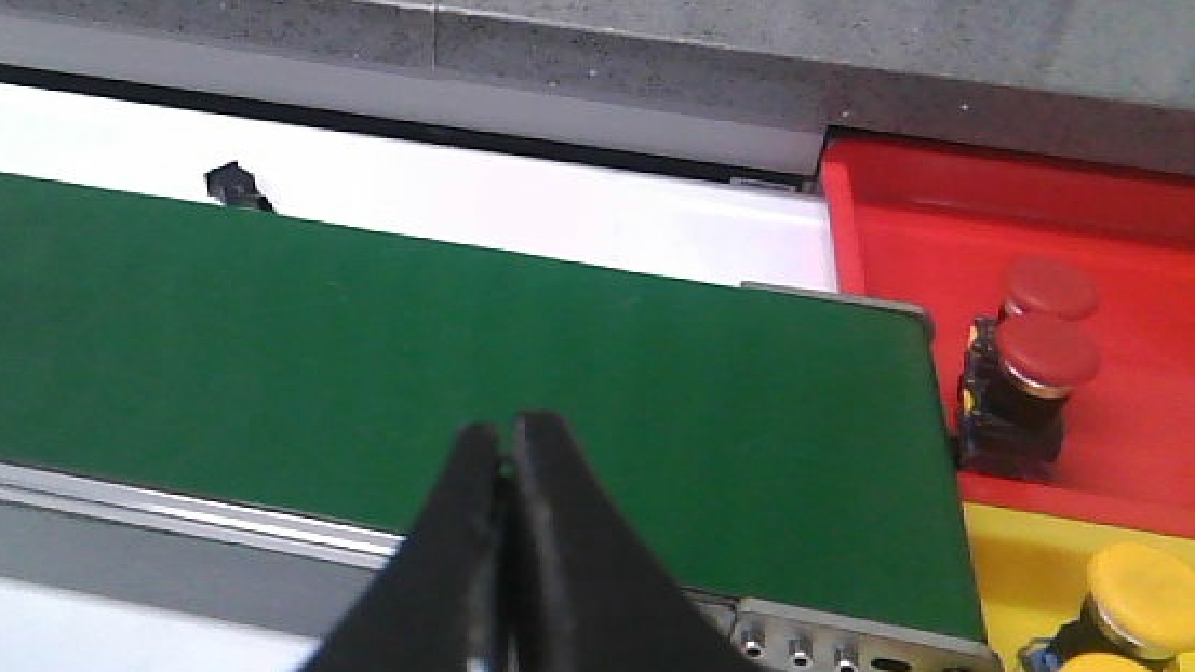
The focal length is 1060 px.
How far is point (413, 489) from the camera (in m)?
0.36
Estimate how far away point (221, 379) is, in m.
0.39
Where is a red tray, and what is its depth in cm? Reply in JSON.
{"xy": [932, 219], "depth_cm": 60.3}
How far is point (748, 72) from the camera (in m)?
0.57
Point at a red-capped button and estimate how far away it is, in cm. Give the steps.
Pixel: (1049, 348)
Edge pixels: (999, 351), (1096, 351)
Apparent size = 1096 - 999 = 97 px
Physical size ~ 3.7 cm
Distance from the camera = focal length * physical size / apparent size = 1060 * 3.7 / 97 = 40.4 cm
